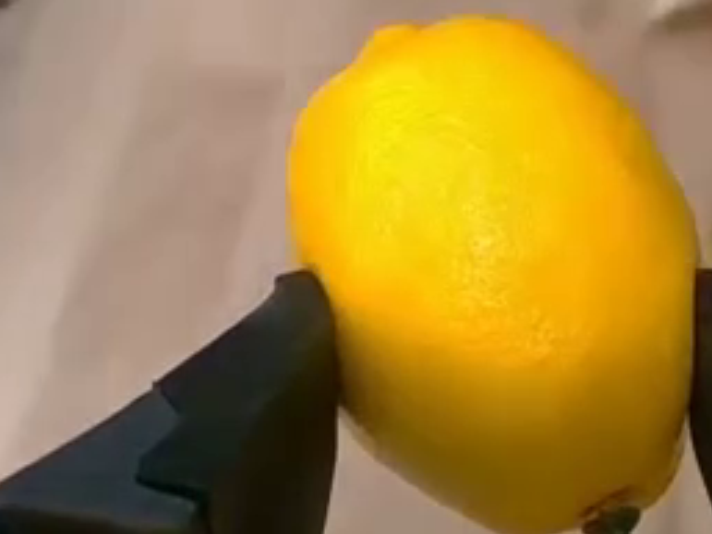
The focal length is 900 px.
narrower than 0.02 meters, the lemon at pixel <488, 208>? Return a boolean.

false

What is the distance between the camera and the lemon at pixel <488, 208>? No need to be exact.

0.09 meters

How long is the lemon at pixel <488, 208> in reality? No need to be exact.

0.06 meters

